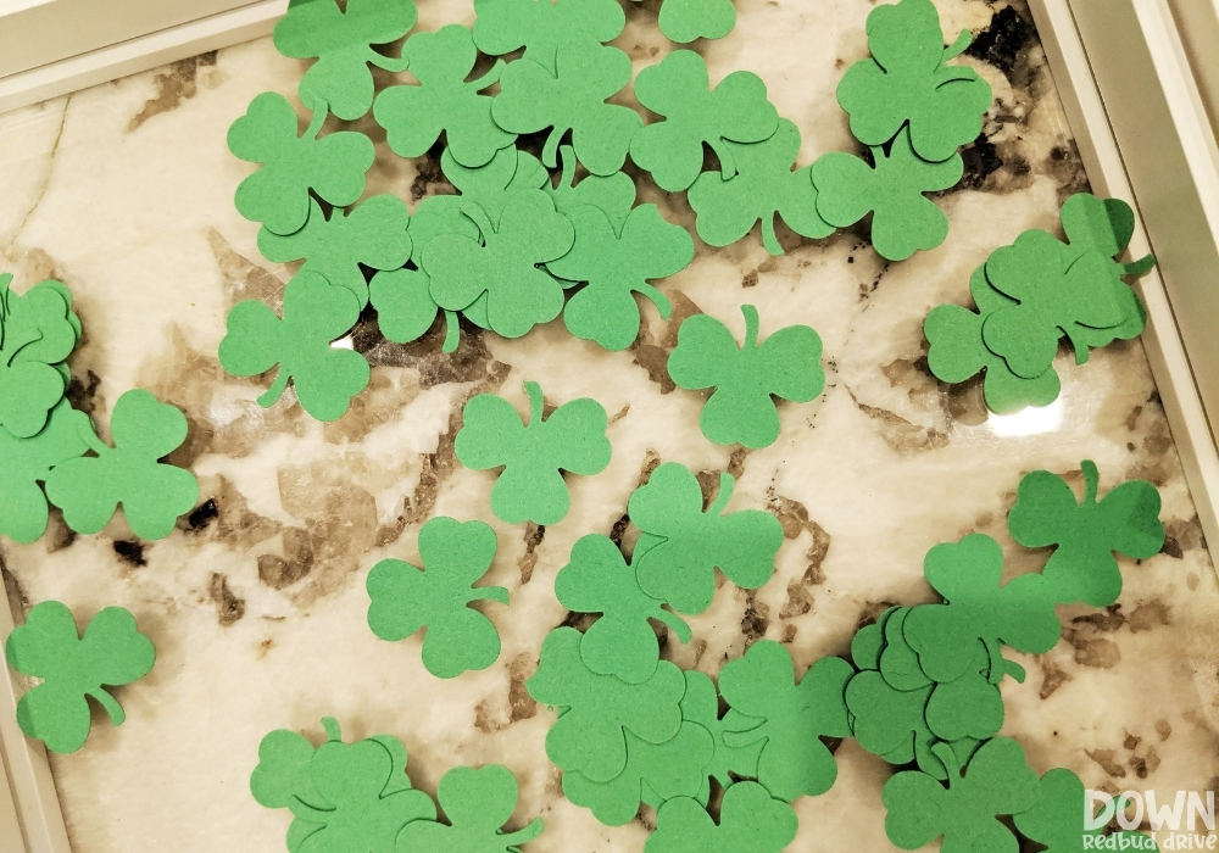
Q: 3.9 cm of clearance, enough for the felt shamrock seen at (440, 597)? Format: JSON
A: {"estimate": false}
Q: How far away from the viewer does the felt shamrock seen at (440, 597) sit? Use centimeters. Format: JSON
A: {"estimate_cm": 31.7}
